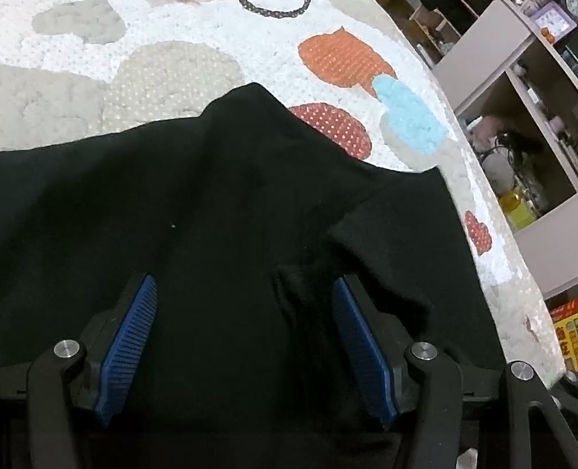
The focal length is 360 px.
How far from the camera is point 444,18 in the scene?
171.7 centimetres

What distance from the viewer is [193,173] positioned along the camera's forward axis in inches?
6.16

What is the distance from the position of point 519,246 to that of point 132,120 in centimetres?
148.1

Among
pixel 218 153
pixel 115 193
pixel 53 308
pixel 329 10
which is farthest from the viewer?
pixel 329 10

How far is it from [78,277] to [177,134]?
0.264 feet

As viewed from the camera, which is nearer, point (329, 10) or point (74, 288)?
point (74, 288)

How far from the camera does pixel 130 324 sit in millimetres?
93

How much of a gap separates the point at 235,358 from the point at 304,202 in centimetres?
8.6

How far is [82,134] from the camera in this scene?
157mm

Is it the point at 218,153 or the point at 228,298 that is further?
the point at 218,153

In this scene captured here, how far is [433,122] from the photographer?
33.3cm

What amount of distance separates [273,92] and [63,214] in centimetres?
17.2

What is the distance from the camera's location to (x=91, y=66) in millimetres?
176

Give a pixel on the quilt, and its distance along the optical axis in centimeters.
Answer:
[45,48], 16.4 centimeters

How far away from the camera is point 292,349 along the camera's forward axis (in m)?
0.148

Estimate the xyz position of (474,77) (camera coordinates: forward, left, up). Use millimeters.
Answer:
(1355, -870, 675)

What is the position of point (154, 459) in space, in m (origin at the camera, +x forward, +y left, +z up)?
(0.103, 0.044, -0.082)

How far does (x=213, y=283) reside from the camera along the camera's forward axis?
0.473 feet
